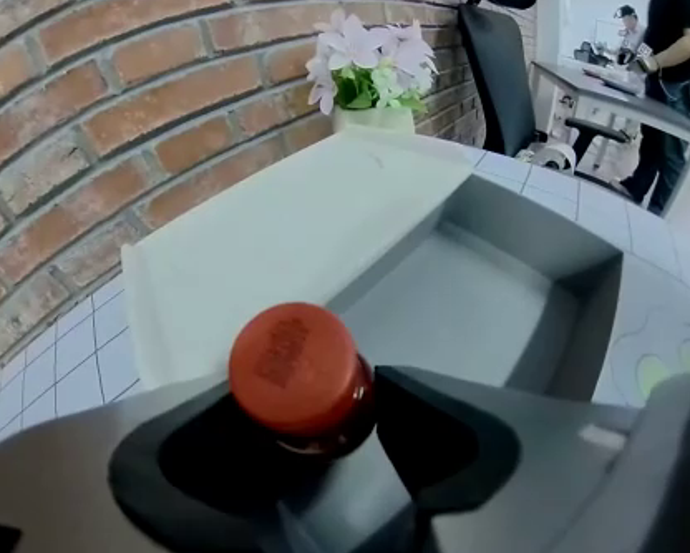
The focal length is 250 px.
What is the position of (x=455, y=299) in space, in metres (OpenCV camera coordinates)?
(0.079, 0.017, 0.176)

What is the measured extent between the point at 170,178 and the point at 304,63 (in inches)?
10.29

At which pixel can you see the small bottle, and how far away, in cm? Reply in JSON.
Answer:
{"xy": [297, 369], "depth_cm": 6.8}

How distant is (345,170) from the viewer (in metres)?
0.177

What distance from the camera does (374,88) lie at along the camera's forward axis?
0.769 feet

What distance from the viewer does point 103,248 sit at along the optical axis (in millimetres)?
224

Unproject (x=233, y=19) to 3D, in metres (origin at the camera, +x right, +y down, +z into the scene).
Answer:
(-0.128, -0.315, 0.193)

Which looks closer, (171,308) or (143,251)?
(171,308)

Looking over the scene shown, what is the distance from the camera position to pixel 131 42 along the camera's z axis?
136 mm

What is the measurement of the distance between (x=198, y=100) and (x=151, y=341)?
0.289 m

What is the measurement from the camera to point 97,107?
0.148m

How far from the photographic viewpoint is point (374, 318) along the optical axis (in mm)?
174

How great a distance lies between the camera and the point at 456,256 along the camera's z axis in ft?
0.650

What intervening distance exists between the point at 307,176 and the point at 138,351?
0.154 meters

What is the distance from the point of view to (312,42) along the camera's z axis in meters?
0.282

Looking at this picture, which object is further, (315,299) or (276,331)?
(315,299)

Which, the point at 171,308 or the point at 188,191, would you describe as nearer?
the point at 171,308

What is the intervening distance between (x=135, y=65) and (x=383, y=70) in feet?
0.906
